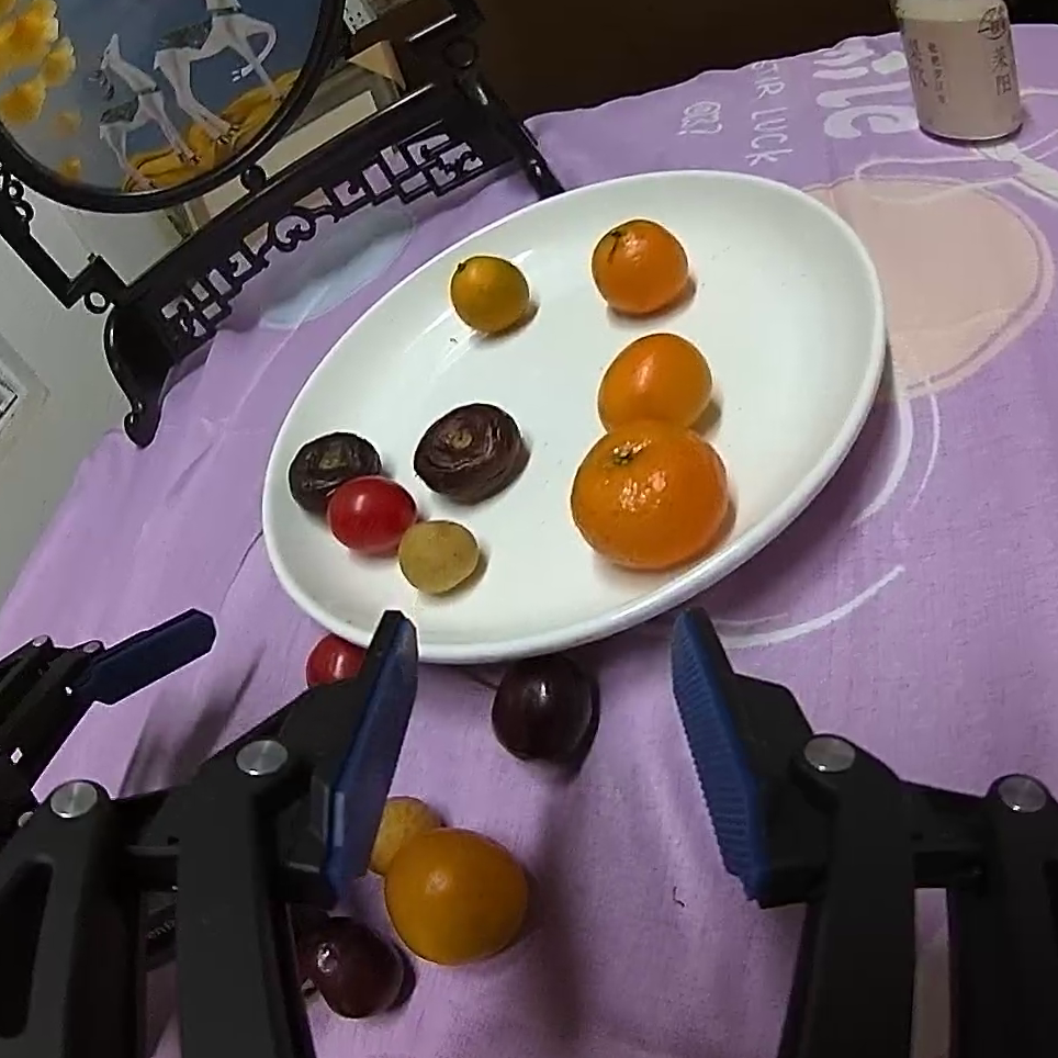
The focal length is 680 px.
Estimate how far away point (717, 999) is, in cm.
11.6
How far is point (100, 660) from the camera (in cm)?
18.8
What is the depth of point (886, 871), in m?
0.06
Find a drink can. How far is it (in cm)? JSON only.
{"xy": [960, 59], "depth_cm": 25.0}
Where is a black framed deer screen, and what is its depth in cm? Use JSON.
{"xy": [154, 15], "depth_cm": 33.1}
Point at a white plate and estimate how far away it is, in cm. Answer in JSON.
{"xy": [790, 312], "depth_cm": 24.6}
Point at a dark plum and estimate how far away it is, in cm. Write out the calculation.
Location: (546, 707)
Endpoints: (494, 696), (600, 721)
Apparent size = √((600 - 494)² + (721 - 696)²) = 109 px
True size ≈ 2.9 cm
Depth = focal length × true size / apparent size = 680 × 2.9 / 109 = 18.1 cm
